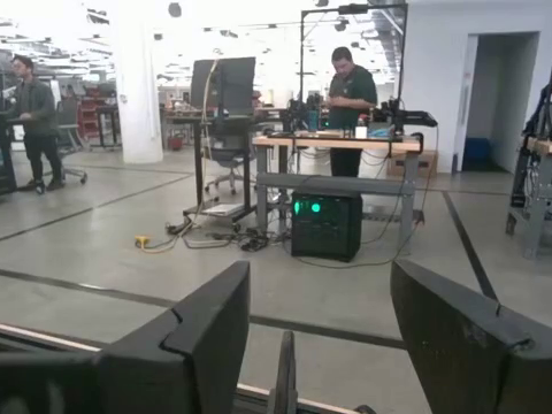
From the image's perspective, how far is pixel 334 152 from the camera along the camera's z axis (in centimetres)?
311.5

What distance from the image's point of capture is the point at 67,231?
10.677 ft

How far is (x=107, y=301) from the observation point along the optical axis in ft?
7.155

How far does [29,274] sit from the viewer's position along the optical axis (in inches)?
98.96

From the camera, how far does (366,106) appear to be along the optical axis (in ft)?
9.638

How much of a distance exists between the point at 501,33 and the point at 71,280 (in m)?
5.973

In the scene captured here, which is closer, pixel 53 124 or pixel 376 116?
pixel 376 116

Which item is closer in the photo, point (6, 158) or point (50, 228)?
point (50, 228)

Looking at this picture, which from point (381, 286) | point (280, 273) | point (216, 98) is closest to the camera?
point (381, 286)

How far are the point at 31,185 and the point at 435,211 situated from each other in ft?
15.331

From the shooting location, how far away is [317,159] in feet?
11.884

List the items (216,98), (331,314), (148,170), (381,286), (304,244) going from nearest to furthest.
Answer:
(331,314)
(381,286)
(304,244)
(216,98)
(148,170)

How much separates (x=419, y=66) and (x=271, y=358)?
5076mm

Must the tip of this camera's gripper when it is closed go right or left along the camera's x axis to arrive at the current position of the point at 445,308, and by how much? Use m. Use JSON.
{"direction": "right", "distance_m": 0.022}

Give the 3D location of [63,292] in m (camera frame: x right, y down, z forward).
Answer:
(-1.286, 0.520, 2.284)

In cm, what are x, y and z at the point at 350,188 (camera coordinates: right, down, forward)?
(52.7, -13.4, 264.0)

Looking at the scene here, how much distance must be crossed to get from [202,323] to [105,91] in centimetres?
651.9

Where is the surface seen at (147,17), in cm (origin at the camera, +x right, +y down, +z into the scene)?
(-178.3, -263.5, 523.4)

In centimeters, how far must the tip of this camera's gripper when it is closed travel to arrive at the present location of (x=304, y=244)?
273.1

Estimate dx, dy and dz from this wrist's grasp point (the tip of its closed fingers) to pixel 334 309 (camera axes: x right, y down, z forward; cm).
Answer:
(31.3, 55.7, 197.4)

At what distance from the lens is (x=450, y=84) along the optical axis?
5384mm

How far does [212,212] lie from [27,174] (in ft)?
9.539

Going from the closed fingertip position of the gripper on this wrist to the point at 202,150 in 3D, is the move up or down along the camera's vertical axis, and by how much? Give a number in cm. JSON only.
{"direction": "up", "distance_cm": 57.6}

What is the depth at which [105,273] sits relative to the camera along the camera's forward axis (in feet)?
8.316

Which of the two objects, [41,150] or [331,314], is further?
[41,150]

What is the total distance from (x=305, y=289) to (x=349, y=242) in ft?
1.927

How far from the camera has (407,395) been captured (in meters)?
1.454
